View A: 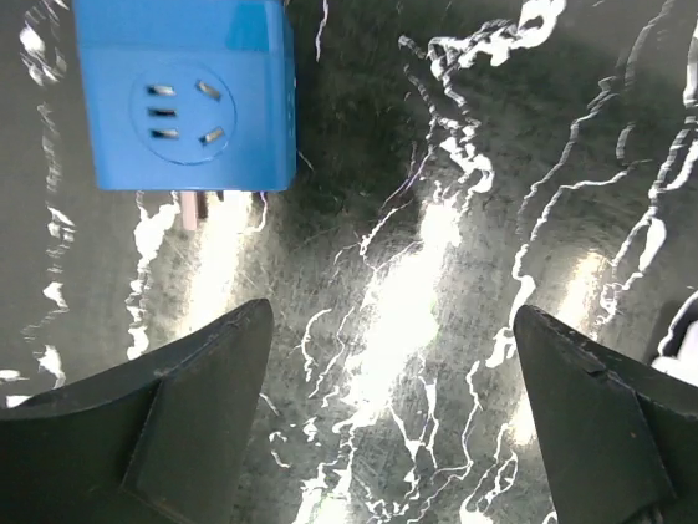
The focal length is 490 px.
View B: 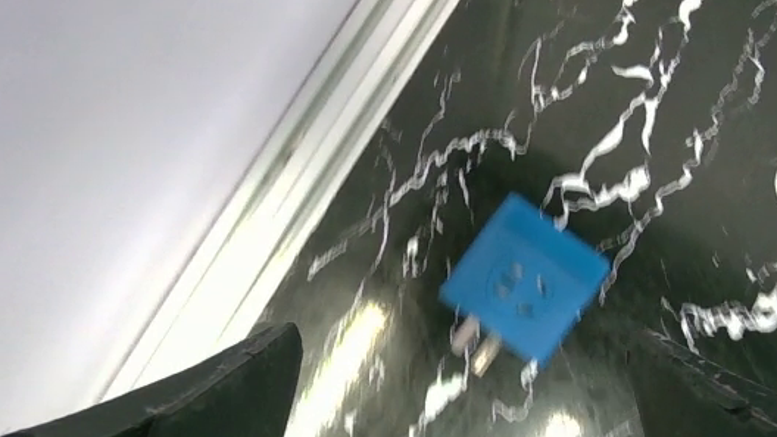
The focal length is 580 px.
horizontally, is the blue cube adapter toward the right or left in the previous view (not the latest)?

left

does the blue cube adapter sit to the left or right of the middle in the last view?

right

